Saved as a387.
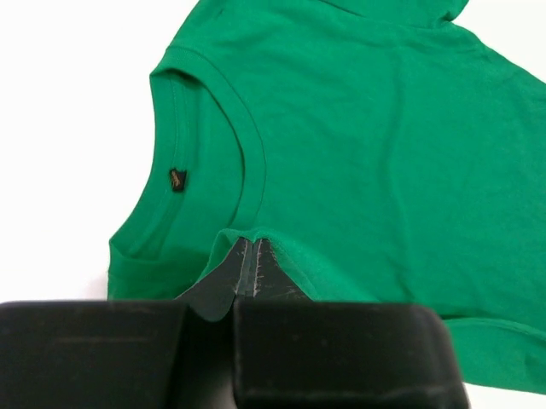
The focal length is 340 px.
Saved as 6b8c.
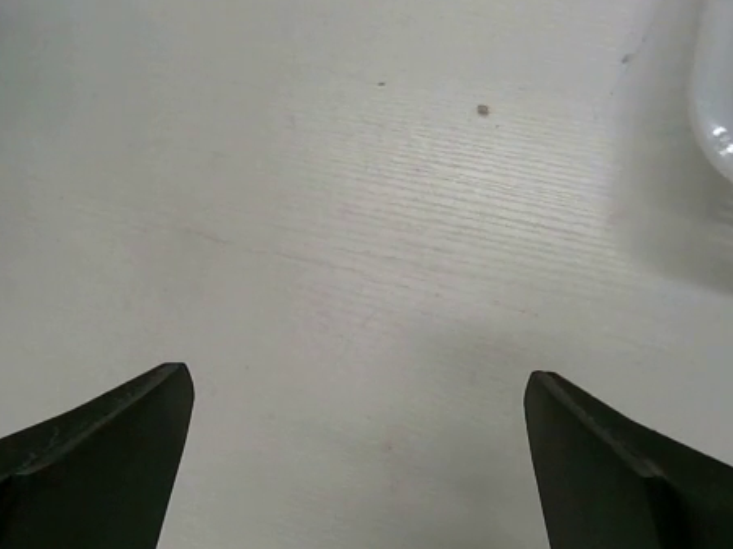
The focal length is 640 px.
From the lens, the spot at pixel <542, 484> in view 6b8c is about 13.4 cm away.
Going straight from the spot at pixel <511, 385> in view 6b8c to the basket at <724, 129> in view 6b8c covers 15.5 cm.
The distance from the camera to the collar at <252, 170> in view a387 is 28.0 cm.
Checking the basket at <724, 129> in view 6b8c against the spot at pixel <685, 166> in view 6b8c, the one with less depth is the basket at <724, 129> in view 6b8c.
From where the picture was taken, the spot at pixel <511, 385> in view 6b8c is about 31.6 cm away.
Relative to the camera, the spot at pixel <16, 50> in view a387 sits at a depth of 22.6 cm.
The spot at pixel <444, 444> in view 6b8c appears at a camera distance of 32.2 cm.
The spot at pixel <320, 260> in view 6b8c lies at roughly 34.4 cm from the camera.
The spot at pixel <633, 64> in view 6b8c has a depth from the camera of 31.5 cm.
